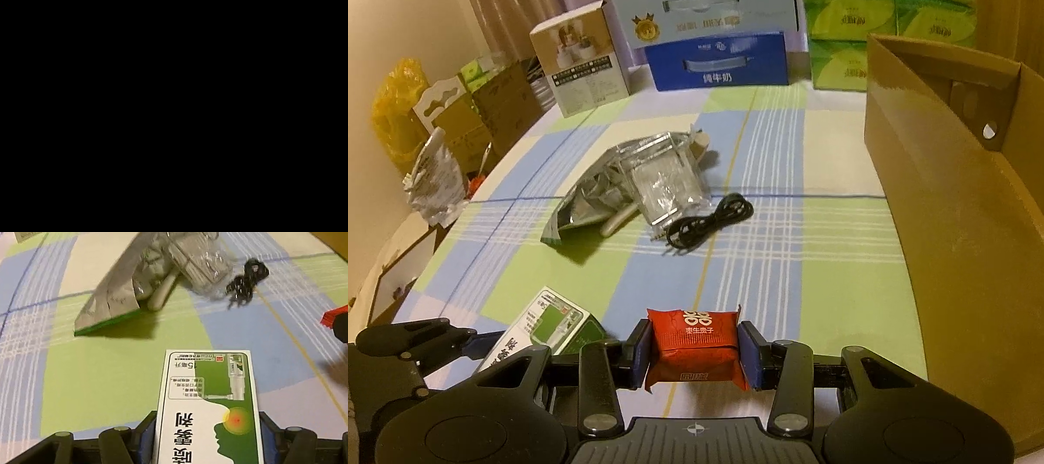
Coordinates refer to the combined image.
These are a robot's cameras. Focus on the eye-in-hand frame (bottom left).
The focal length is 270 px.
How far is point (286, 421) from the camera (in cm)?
17.5
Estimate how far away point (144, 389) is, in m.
0.194
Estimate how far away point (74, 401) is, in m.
0.185
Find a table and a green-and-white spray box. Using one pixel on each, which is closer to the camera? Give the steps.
Table: at (31, 396), depth: about 18.5 cm
Green-and-white spray box: at (210, 421), depth: about 13.2 cm
Comparison: 13.2 < 18.5
Answer: green-and-white spray box
